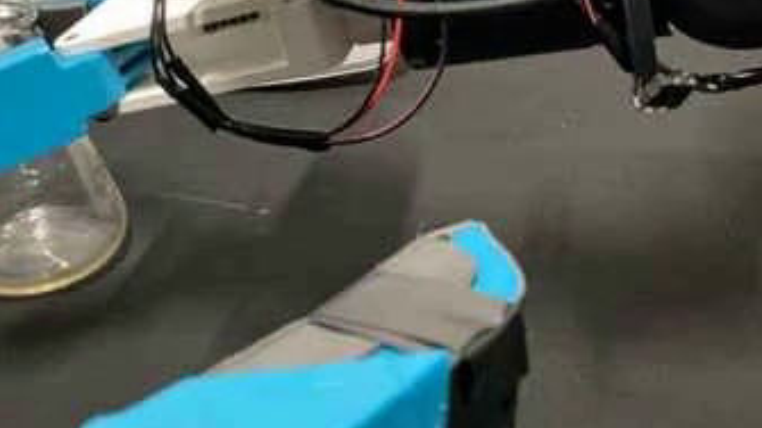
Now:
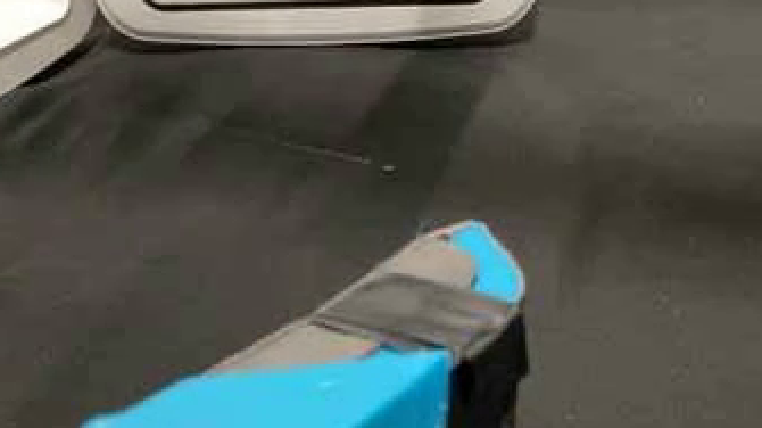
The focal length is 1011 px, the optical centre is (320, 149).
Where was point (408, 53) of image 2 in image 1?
[290, 89]
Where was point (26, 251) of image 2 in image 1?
out of view
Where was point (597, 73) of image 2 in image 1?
[470, 95]
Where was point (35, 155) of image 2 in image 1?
out of view
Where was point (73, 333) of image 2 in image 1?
out of view
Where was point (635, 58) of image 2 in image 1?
[506, 78]
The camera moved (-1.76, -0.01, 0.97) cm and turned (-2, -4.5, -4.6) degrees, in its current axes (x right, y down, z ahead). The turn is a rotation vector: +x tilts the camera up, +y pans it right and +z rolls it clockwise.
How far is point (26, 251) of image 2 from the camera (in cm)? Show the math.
In image 1: out of view, so can't triangulate
Depth by eye ≈ 41.5 cm
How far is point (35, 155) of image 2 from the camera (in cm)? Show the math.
In image 1: out of view, so can't triangulate
Depth by eye ≈ 49.0 cm
